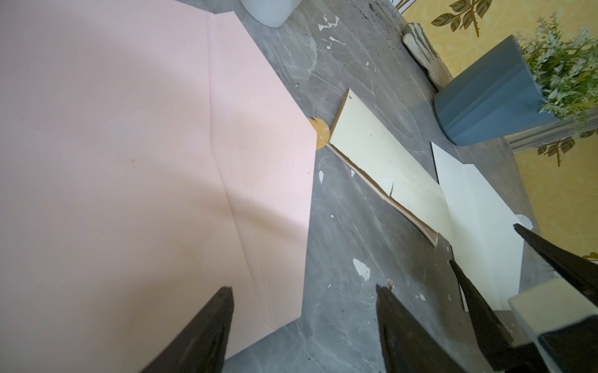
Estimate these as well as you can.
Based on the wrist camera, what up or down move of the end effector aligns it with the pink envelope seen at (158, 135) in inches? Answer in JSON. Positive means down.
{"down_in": -2.2}
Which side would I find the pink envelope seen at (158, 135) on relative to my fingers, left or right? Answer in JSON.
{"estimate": "left"}
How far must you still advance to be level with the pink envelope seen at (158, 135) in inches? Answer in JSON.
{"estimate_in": 2.2}
